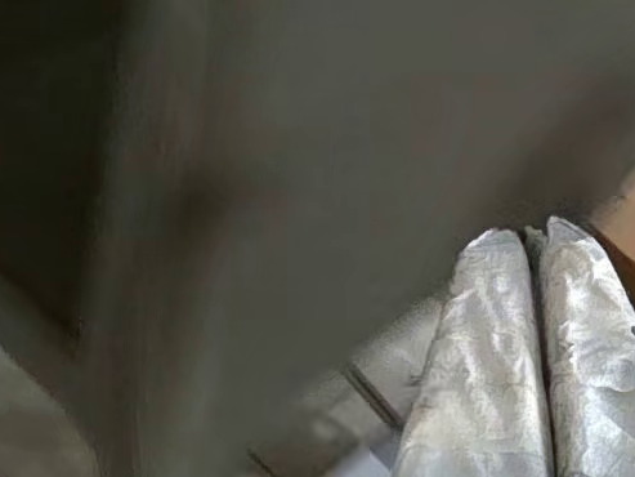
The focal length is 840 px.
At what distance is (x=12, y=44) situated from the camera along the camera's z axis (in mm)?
405

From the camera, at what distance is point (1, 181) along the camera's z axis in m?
0.354

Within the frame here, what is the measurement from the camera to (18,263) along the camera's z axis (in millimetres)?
332

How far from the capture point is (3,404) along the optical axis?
891 millimetres

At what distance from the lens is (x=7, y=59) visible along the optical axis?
39.8 cm

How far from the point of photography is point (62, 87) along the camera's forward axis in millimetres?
396

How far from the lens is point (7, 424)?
877 mm
